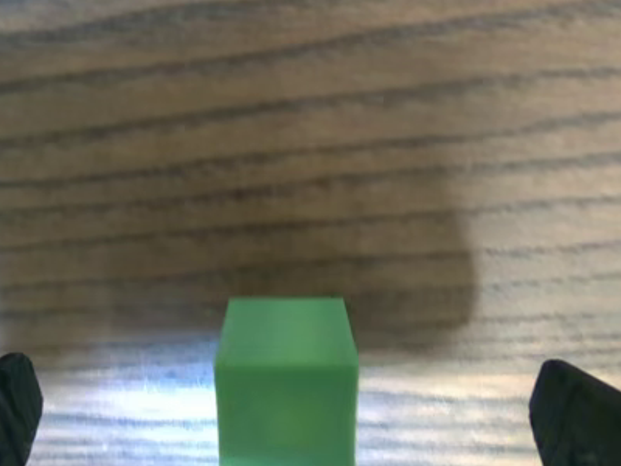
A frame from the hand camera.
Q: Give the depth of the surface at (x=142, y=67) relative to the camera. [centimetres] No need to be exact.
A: 10 cm.
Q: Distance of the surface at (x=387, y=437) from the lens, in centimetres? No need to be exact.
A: 13 cm.
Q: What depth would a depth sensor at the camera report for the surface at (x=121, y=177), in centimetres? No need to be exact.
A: 11 cm.
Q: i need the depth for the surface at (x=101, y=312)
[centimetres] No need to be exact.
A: 12 cm.
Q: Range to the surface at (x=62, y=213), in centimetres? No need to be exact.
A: 11 cm.
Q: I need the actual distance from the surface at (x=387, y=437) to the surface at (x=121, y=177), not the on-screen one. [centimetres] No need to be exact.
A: 9 cm.
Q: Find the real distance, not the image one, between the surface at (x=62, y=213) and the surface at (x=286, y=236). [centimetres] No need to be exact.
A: 5 cm.
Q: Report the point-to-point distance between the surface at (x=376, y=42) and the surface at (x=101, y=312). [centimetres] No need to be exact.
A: 9 cm.
